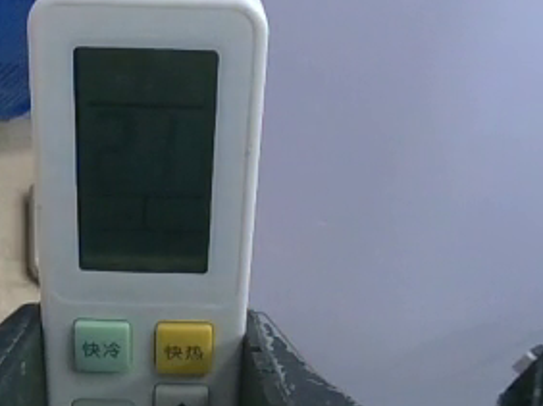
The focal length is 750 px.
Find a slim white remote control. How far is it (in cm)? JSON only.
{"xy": [149, 66], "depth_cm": 11.1}
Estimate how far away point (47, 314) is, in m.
0.132
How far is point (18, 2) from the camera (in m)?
0.550
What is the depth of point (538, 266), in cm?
76.2
